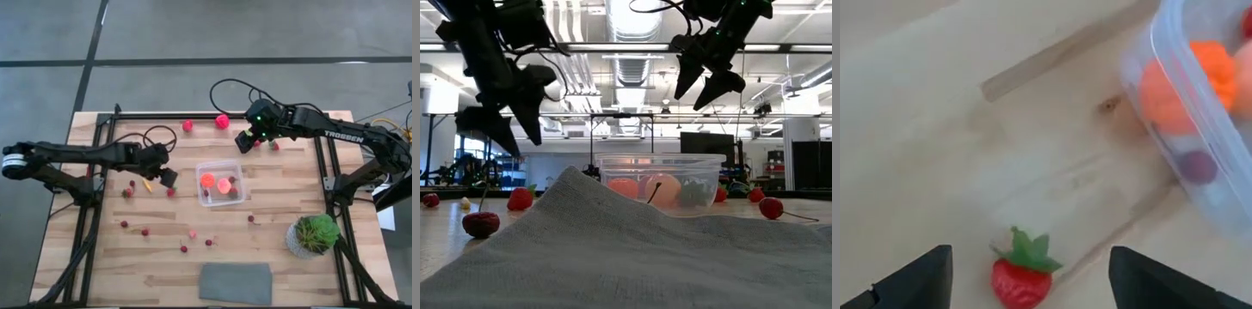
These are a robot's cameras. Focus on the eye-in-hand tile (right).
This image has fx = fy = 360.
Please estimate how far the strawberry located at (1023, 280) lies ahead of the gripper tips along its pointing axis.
Approximately 5 centimeters
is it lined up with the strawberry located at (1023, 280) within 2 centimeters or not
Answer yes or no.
No
